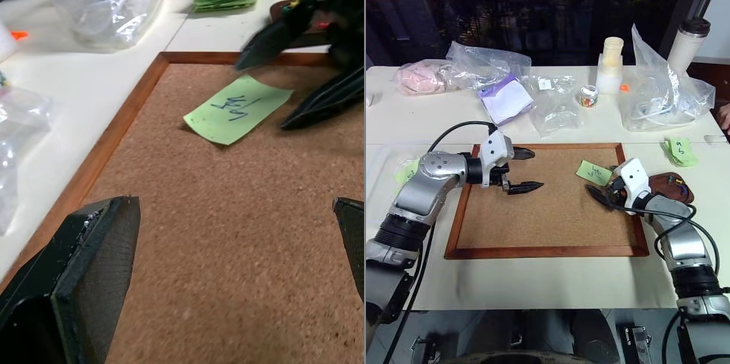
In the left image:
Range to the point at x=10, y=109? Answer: ~0.289 m
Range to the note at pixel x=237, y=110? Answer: ~0.233 m
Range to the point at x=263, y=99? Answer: ~0.236 m
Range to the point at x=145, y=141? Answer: ~0.234 m
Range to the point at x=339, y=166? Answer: ~0.180 m
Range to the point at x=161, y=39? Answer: ~0.360 m
